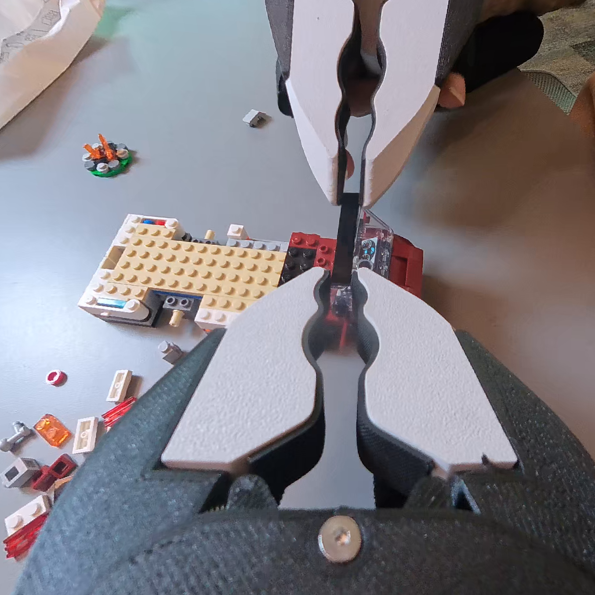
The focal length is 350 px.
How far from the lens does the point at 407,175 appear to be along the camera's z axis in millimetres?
244

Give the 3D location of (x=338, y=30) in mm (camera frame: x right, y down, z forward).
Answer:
(18, -112, 147)

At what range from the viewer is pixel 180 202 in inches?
10.31

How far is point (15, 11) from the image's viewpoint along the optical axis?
35.2 cm

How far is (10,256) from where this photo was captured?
0.259 meters

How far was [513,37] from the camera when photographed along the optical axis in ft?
0.899

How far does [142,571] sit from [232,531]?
12 mm

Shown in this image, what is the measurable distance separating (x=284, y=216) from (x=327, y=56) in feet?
0.352

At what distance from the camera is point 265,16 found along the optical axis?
1.220 feet

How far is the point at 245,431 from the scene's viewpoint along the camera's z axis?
0.071m

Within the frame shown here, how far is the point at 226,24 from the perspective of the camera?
372 mm

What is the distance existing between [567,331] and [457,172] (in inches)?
5.11

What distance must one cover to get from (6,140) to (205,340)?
1.106 feet

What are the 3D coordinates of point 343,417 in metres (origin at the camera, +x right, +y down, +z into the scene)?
(0.025, 0.060, 0.175)

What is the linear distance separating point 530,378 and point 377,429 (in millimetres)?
145

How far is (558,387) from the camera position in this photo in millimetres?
163

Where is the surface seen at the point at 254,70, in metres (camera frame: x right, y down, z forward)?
(-0.035, -0.206, 0.329)
